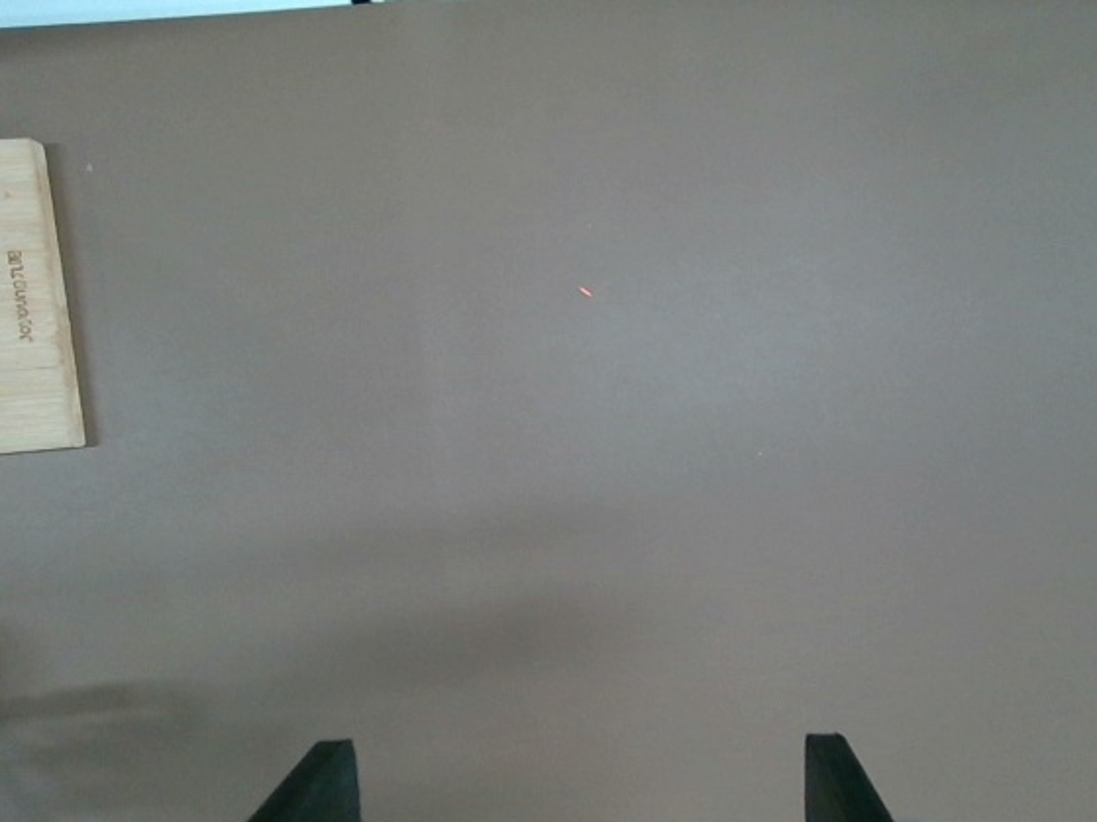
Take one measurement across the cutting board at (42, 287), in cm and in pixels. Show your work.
Physical size: about 23.9 cm
Endpoints: (42, 146), (42, 450)
Apparent size = 450 - 146 = 304 px
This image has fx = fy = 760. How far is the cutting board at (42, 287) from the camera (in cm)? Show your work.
Depth = focal length * physical size / apparent size = 760 * 23.9 / 304 = 59.8 cm
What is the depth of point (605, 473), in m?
0.634
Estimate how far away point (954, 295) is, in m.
0.634
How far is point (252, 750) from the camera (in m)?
0.639
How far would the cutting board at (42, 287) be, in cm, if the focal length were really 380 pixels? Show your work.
Depth = focal length * physical size / apparent size = 380 * 23.9 / 304 = 29.9 cm
